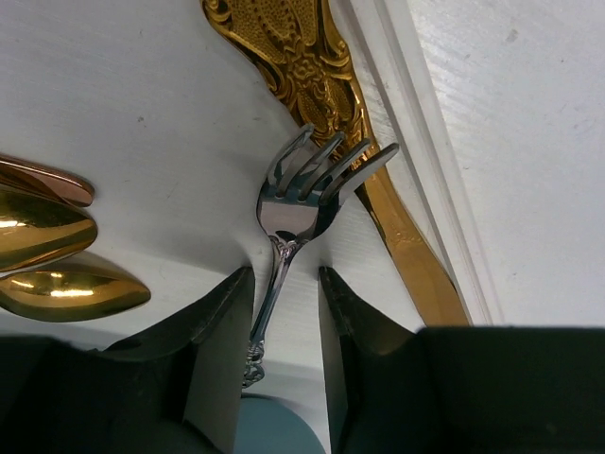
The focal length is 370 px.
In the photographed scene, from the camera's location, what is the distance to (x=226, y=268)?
0.147 meters

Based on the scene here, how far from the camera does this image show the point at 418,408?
0.040m

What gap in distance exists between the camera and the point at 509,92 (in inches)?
3.73

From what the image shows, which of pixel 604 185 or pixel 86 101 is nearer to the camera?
pixel 86 101

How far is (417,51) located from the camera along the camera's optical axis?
3.41 inches

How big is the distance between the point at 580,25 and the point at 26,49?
0.416ft

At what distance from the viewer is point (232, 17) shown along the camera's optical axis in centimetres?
7.9

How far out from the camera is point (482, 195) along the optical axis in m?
0.121

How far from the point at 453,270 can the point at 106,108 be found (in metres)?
0.136

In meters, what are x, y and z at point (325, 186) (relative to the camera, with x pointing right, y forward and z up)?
(0.008, 0.110, 0.014)

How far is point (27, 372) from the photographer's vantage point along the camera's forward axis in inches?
1.30

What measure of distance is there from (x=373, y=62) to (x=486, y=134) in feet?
0.133

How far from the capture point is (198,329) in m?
0.083

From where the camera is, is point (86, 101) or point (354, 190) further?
point (354, 190)

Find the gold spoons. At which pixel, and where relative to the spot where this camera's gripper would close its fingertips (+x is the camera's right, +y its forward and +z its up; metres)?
(65, 292), offset (-0.085, -0.008, -0.006)

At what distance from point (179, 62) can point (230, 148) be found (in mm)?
26

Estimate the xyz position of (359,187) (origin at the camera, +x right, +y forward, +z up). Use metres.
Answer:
(0.019, 0.117, 0.014)

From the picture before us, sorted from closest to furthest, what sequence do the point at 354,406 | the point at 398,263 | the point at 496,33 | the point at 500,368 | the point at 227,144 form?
1. the point at 500,368
2. the point at 354,406
3. the point at 496,33
4. the point at 227,144
5. the point at 398,263
